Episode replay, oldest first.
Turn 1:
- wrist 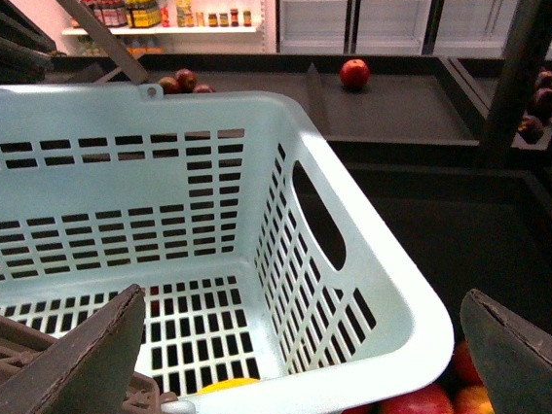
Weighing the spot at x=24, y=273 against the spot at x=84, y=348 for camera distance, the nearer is the spot at x=84, y=348.
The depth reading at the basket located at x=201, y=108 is 13.4 in.
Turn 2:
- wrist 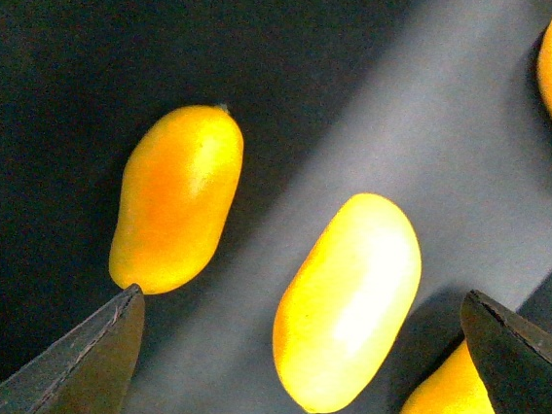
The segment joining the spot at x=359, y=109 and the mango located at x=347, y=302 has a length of 4.6 in.
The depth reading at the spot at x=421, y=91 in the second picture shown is 8.9 in.
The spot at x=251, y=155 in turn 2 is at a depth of 9.6 in.
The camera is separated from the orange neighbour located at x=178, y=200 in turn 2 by 8.0 in.
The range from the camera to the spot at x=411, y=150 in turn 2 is 8.9 in.
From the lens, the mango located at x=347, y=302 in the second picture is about 7.3 in away.
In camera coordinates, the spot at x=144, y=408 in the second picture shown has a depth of 10.1 in.
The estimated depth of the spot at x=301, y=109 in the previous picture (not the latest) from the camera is 13.3 in.
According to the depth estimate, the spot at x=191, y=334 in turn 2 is 9.9 in from the camera.
